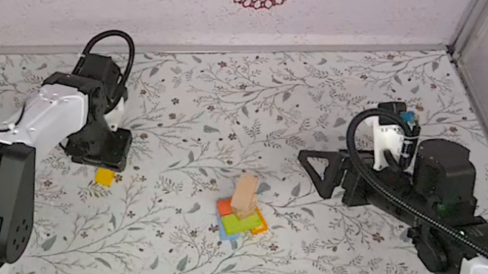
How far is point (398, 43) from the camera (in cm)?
128.1
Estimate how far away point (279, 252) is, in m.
0.942
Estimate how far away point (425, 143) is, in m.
0.676
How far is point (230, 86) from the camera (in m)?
1.178
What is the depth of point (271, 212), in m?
0.988
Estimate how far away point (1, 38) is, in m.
1.258
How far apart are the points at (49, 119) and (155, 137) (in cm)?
43.8
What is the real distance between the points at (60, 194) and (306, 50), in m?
0.630
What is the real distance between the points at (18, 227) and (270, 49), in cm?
82.5
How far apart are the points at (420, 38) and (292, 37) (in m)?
0.289
